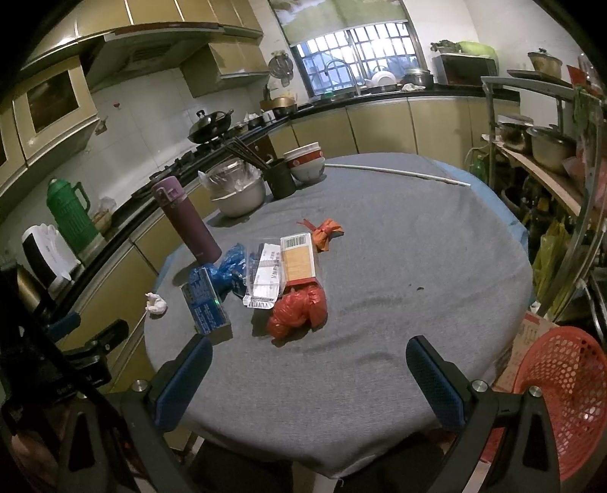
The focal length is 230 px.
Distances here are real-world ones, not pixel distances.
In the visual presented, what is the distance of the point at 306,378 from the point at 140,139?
5.066 ft

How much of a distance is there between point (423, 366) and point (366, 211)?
41.3cm

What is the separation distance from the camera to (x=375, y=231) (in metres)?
0.407

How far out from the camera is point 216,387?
0.272m

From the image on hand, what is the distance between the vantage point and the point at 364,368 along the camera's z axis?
0.780 feet

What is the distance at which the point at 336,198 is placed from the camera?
0.548m

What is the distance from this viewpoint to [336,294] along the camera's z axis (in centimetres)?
33.1

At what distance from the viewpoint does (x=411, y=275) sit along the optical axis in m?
0.308

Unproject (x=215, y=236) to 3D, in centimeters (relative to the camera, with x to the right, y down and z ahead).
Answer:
(-26.1, -8.8, 62.6)

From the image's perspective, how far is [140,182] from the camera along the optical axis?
1.048 metres

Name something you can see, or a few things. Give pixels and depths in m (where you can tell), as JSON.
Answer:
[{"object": "red mesh basket", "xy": [557, 398]}, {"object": "red plastic bag", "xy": [297, 311], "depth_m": 0.286}, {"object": "small orange knotted bag", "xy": [326, 233], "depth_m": 0.423}]

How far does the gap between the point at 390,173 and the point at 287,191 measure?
301 millimetres

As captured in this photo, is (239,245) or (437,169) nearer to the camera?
(239,245)

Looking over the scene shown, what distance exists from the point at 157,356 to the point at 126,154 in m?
1.256

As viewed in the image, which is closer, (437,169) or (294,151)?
(437,169)

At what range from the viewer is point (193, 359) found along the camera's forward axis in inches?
3.62

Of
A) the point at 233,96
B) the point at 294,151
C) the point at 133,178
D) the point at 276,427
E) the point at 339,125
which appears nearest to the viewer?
the point at 276,427

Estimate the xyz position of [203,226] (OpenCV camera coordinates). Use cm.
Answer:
(-23.5, -9.3, 48.6)
